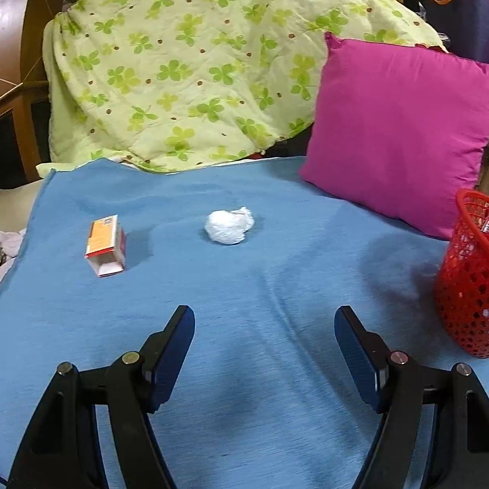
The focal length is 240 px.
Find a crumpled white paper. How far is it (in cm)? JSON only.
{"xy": [230, 226], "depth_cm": 33.7}
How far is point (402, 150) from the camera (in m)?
0.34
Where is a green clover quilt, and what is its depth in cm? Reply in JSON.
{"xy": [199, 66], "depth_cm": 70.9}
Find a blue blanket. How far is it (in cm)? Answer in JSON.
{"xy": [263, 290], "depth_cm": 28.8}
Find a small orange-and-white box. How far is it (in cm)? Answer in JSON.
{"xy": [105, 245], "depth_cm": 28.9}
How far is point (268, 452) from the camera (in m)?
0.15
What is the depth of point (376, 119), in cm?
35.0
